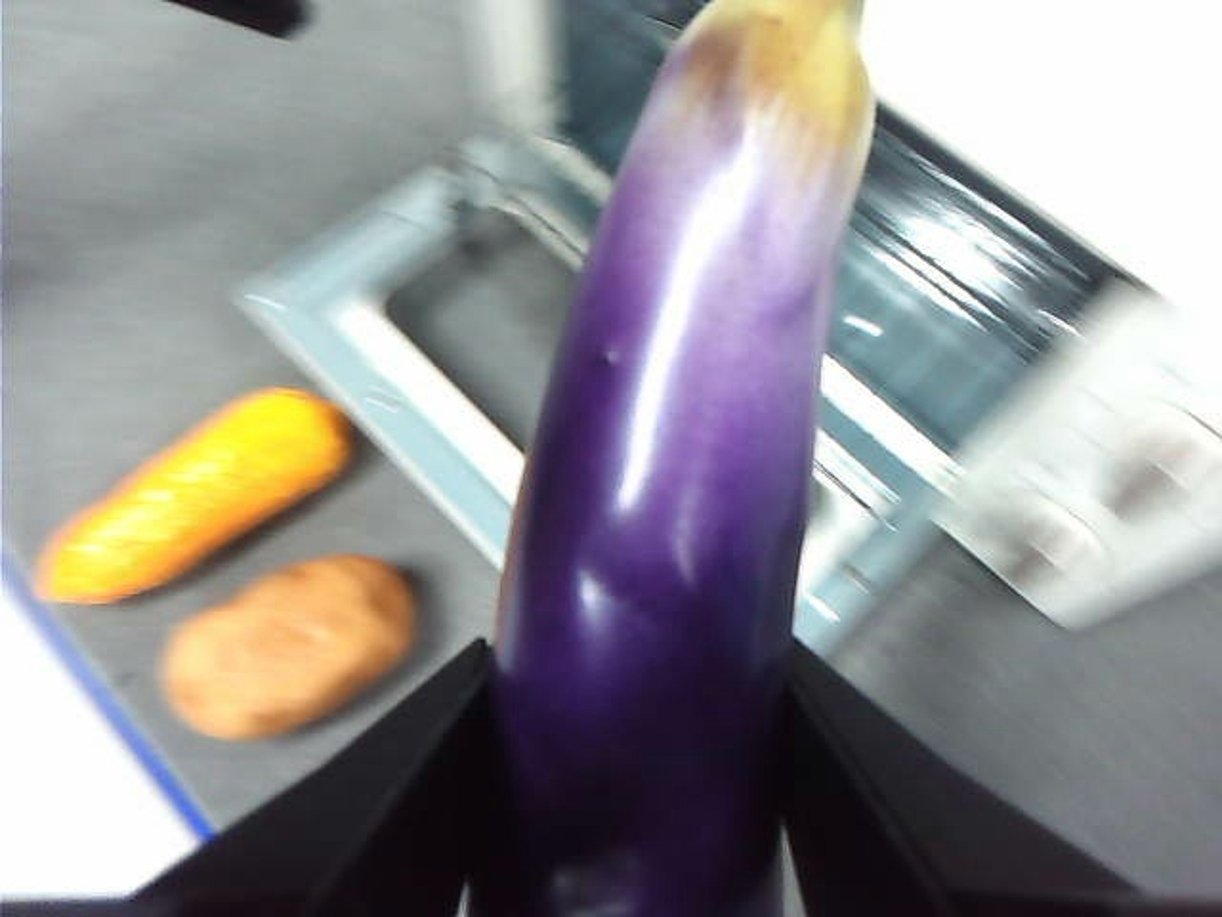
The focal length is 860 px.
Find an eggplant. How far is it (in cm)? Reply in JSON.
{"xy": [695, 383], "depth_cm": 9.3}
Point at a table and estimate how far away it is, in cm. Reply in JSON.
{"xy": [172, 172], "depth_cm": 48.0}
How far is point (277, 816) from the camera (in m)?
0.076
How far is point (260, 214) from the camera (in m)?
0.472
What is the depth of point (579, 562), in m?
0.092
